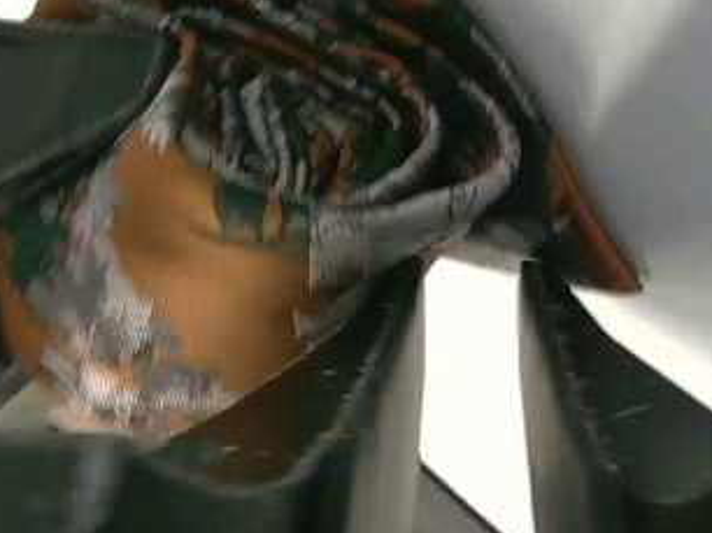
Input: Between the point at x=8, y=115 and the point at x=557, y=410, how far is it (cm)? Format: JSON
Output: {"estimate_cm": 9.3}
Input: Between the point at x=654, y=112 and the point at x=89, y=406, how far is it (cm)? Format: JSON
Output: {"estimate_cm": 9.3}
Input: Between the point at x=264, y=15 and the tight coil at x=271, y=110, how far is it (cm)? Format: JSON
Output: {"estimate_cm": 1.6}
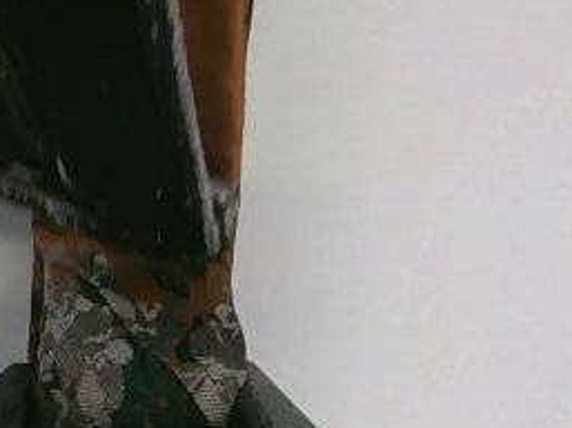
Input: Between the point at x=323, y=154 and the small roll at x=134, y=395, how far is it (cm)? Format: JSON
Output: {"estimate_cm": 6.1}
Input: Between the point at x=461, y=417 and the point at x=332, y=424, how far is it (cm)? Format: JSON
Output: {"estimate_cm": 2.6}
Input: Between the point at x=408, y=5 and the point at x=317, y=161, how far is it (cm)? Format: JSON
Output: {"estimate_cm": 3.2}
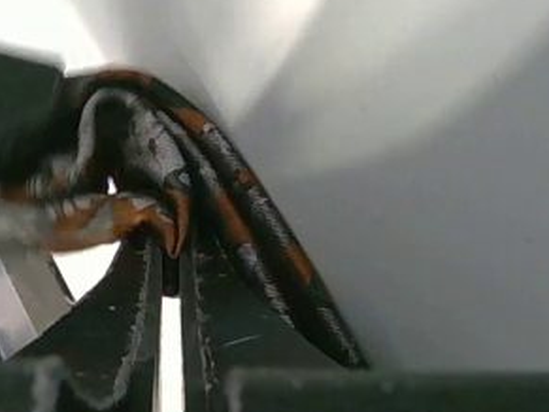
Input: Between the point at x=304, y=197 and the point at x=180, y=29, how far is it (cm)? Format: JSON
Output: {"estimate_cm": 3.8}
Input: Between the point at x=276, y=375 and the point at x=231, y=65, how far is it (cm)? Format: JSON
Output: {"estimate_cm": 9.1}
Input: Between the point at x=40, y=318 and the point at x=314, y=29, how far is it (cm)? Format: JSON
Output: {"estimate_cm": 34.3}
